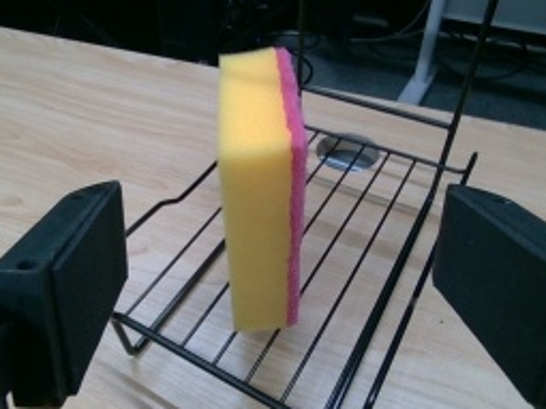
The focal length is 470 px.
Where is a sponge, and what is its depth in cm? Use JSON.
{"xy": [262, 120], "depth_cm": 15.8}
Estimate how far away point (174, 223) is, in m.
0.33
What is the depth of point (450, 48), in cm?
176.5
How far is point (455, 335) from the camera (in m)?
0.25
